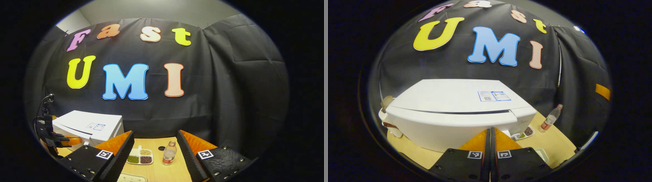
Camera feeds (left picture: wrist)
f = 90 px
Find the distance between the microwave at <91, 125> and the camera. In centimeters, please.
Approx. 29.8 cm.
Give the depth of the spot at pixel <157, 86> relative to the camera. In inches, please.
Approx. 25.1 in.
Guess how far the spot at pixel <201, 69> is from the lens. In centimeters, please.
Approx. 71.2 cm.
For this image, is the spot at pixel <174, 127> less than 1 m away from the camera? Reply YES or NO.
YES.
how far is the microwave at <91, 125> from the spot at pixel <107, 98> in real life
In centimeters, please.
Approx. 29.0 cm.
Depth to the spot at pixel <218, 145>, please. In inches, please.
Approx. 21.1 in.
